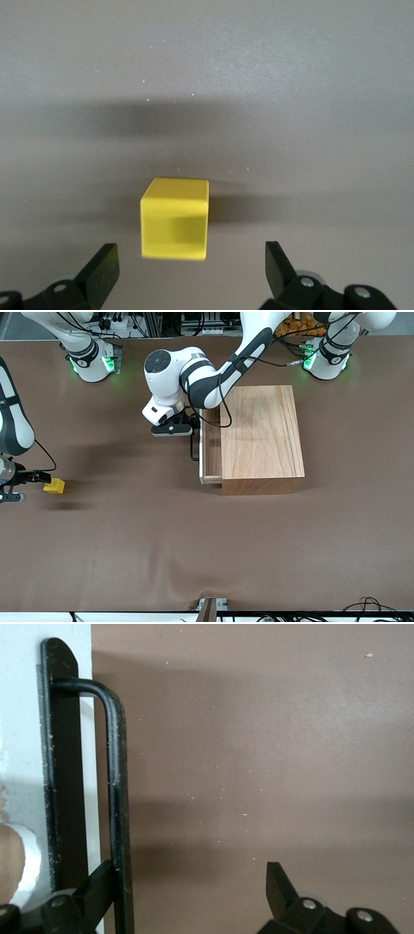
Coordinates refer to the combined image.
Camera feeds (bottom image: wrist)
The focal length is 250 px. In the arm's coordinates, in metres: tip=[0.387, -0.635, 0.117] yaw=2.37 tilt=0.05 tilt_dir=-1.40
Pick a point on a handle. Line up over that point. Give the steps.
Handle: pixel (116, 798)
Where the gripper would land: (205, 829)
Error right in the image ≈ -0.036 m
Error up in the image ≈ 0.056 m
Image right, in the arm's axes = (cos(yaw), sin(yaw)) = (cos(2.37), sin(2.37)) = (-0.717, 0.697)
Image up, in the arm's axes = (-sin(yaw), cos(yaw)) = (-0.697, -0.717)
Move = error right · image right + error up · image up = -0.036 · (-0.717, 0.697) + 0.056 · (-0.697, -0.717) = (-0.013, -0.065) m
Target = tip + move = (0.387, -0.635) + (-0.013, -0.065) = (0.374, -0.700) m
Length of the move = √((-0.013)² + (-0.065)²) = 0.066 m
Lined up before the move (within 0.02 m)? 0.066 ≥ 0.02, so no
